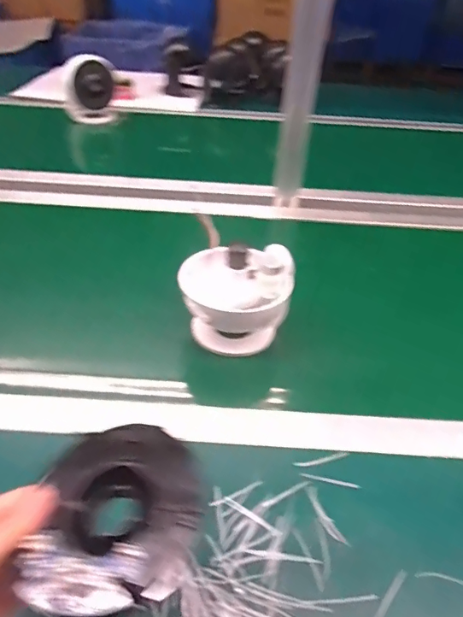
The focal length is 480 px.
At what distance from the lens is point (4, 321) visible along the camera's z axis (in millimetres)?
1067

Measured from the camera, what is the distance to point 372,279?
714mm

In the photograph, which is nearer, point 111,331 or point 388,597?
point 388,597

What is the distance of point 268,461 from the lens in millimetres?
424

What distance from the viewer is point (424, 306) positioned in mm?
698

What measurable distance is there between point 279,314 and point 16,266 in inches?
27.77

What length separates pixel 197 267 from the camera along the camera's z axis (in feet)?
1.760

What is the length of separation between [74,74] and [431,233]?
901mm

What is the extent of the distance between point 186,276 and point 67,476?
0.280m

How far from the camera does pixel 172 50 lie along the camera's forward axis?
1.367 metres

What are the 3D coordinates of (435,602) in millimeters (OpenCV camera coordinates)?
(145, 209, 343)

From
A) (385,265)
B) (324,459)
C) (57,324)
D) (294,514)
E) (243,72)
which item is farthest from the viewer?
(243,72)

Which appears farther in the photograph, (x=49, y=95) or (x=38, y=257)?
(x=49, y=95)

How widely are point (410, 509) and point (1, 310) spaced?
0.938 metres

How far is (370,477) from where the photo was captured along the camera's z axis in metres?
0.410

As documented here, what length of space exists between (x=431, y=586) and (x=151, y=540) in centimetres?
23.1

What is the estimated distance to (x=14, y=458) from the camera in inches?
16.64

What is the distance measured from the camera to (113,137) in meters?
1.236

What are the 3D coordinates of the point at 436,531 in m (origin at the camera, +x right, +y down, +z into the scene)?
(0.159, 0.174, 0.374)

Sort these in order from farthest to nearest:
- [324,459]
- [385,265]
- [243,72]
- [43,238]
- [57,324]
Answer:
[243,72]
[57,324]
[43,238]
[385,265]
[324,459]

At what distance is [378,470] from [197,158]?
3.660ft

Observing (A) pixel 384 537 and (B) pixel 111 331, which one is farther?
(B) pixel 111 331

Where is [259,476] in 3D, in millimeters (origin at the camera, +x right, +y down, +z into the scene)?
(24, 143, 410)
